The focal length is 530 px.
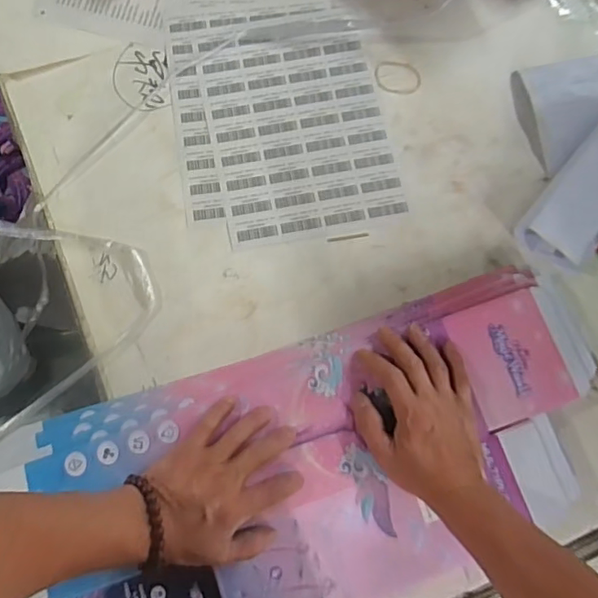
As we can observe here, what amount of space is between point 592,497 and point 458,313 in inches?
8.77

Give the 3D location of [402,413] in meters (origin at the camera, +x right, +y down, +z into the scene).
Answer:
(0.082, 0.093, 0.493)

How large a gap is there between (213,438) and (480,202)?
1.300 ft

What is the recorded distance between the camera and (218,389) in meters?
0.529

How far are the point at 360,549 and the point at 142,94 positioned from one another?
0.513 meters

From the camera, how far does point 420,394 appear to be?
0.507 m

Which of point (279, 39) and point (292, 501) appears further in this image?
point (279, 39)

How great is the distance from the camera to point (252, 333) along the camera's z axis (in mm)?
561

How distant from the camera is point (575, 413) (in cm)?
62.1

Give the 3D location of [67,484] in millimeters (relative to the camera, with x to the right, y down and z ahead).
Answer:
(-209, 164, 474)

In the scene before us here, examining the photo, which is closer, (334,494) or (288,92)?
(334,494)

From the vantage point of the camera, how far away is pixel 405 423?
49.1 cm

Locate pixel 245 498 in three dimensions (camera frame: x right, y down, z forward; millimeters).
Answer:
(-48, 159, 459)

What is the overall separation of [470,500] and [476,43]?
515 mm

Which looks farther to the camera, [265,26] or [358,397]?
[265,26]

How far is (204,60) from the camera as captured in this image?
0.595 metres

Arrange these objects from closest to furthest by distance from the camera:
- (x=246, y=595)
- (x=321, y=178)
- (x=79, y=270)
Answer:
(x=246, y=595) < (x=79, y=270) < (x=321, y=178)

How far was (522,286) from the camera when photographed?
579mm

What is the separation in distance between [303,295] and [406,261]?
0.122 meters

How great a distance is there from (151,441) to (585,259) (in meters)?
0.492

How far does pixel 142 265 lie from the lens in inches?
21.45

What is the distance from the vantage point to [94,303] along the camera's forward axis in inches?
21.43

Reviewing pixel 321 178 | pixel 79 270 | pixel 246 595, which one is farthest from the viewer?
pixel 321 178
